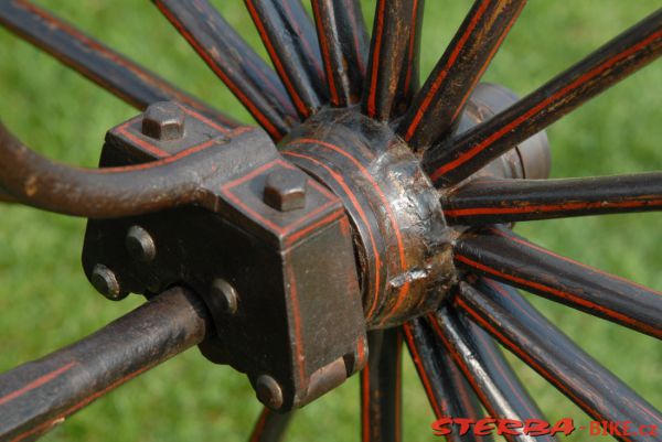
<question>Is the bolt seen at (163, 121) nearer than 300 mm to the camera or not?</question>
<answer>no</answer>
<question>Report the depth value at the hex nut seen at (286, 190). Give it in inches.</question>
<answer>25.2 in</answer>
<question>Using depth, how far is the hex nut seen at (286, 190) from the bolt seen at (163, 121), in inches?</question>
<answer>2.4 in</answer>
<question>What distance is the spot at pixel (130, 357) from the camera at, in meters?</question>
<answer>0.651 m</answer>
